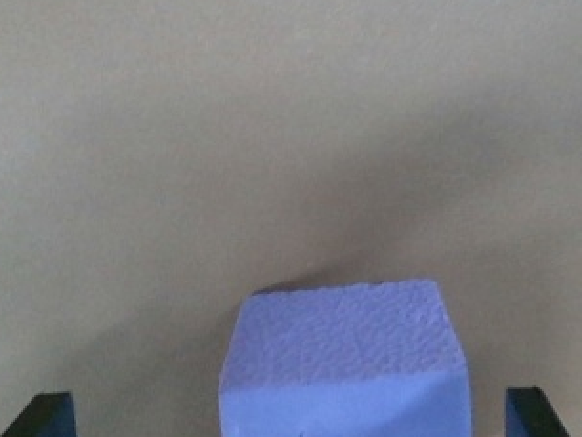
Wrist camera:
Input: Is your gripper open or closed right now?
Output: Open
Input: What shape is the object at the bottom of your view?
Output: A cube-like block
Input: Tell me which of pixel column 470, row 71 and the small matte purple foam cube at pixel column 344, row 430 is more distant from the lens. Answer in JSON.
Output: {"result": "pixel column 470, row 71"}
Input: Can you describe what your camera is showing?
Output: A bluish-purple block with a textured top sits on a plain greyish-brown surface, with dark gripper tips visible in the two bottom corners.
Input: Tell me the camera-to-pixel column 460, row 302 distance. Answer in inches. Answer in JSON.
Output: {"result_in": 9.1}
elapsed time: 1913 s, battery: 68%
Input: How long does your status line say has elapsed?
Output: The elapsed time is 1913 seconds.
